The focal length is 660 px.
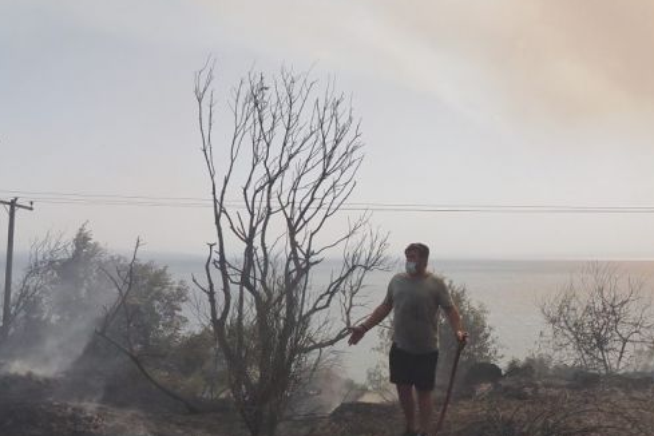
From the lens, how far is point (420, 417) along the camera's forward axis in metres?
5.62

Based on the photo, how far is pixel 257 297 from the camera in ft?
20.7

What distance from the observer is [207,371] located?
13.9m

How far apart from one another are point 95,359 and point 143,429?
23.6 feet

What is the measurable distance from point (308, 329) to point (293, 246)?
0.90 m

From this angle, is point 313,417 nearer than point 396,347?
No

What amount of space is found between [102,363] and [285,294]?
9.06 metres

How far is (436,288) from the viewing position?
5.46 meters

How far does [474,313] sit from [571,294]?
10.1ft

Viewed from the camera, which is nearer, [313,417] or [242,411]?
[242,411]

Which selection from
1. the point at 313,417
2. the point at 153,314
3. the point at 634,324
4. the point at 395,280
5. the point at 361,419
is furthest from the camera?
the point at 153,314

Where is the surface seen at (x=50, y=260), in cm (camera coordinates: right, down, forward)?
(-815, 133, 2161)

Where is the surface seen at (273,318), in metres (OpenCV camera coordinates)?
(-0.46, 0.98, 6.41)

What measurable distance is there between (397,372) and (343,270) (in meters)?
1.54

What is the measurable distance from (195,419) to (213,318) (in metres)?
3.16

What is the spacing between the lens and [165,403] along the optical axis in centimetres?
1014

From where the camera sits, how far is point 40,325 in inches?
842

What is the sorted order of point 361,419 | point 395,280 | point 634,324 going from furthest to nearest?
point 634,324
point 361,419
point 395,280

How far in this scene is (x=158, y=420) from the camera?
880 cm

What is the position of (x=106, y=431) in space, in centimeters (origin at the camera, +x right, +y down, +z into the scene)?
(-234, 236, 768)

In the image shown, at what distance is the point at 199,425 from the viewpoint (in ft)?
28.2

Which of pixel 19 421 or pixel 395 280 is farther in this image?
pixel 19 421

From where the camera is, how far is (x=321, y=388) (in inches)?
706
